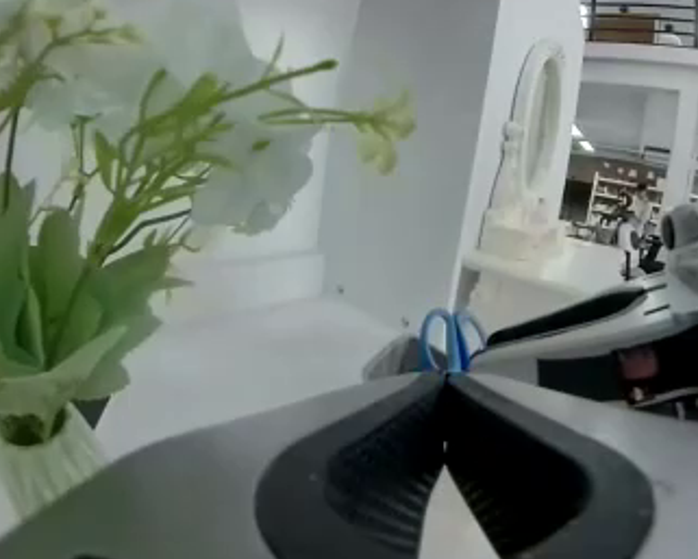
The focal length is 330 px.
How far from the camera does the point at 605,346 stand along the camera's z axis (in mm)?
98

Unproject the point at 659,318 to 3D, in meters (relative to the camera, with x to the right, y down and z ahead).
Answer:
(0.103, 0.019, 0.082)

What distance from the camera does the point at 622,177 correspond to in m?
3.18

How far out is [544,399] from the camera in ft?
0.27

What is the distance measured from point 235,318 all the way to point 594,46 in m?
4.29

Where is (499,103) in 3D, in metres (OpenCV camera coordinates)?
(0.439, -0.534, 0.827)

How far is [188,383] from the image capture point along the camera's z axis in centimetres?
32.0

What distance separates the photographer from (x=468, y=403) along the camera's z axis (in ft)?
0.30

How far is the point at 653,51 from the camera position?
1.94 meters

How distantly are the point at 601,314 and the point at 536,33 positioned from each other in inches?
51.35

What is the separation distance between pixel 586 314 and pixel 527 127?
1.01 m

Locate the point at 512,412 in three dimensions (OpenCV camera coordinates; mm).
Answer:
(40, 36, 77)

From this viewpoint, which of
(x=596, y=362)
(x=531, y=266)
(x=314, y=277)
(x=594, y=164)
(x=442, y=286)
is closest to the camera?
(x=596, y=362)

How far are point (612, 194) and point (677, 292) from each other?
4644 millimetres

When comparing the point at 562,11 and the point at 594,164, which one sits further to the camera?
the point at 594,164

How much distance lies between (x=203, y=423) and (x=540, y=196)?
4.255 feet

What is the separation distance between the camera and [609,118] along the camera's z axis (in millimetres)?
2847

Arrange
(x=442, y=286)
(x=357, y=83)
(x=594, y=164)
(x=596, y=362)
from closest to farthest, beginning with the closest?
(x=596, y=362) < (x=442, y=286) < (x=357, y=83) < (x=594, y=164)

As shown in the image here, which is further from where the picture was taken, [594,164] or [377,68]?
[594,164]

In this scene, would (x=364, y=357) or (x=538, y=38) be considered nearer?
(x=364, y=357)

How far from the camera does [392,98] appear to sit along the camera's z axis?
1.267 feet

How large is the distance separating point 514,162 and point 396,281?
77.8cm

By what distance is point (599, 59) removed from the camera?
7.922 feet
